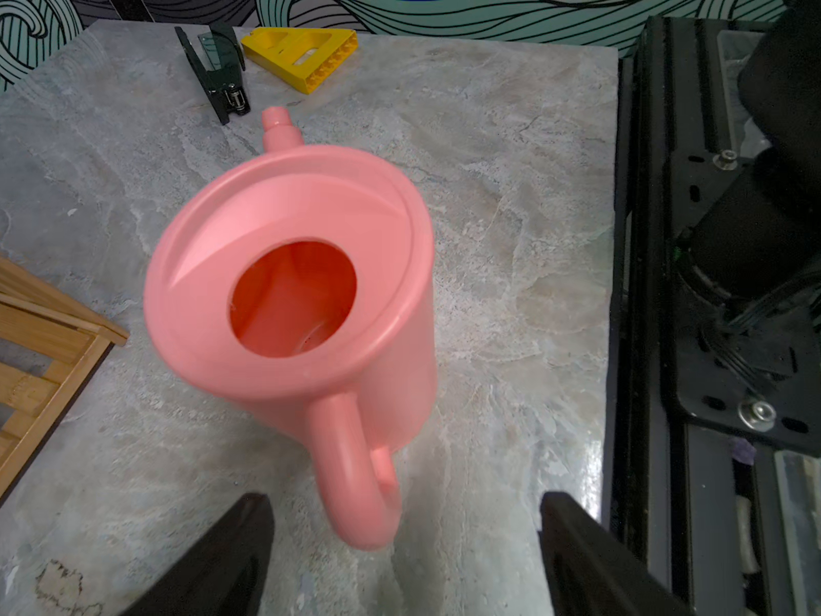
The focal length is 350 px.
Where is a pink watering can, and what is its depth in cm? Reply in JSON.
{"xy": [298, 229], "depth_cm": 11.7}
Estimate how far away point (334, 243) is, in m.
0.11
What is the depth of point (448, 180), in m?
0.29
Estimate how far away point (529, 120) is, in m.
0.32
